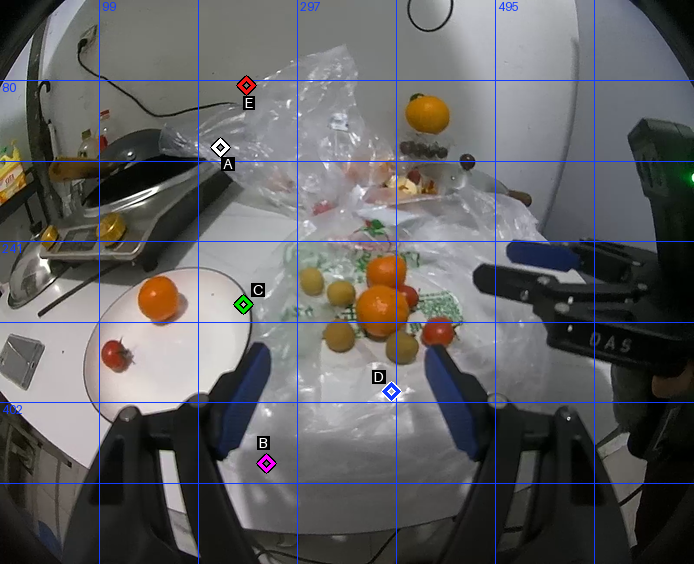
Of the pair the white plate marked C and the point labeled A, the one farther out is the point labeled A.
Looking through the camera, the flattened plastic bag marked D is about 188 mm away.
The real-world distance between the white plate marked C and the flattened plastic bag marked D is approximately 140 mm.
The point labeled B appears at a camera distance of 138 mm.
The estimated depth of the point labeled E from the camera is 491 mm.
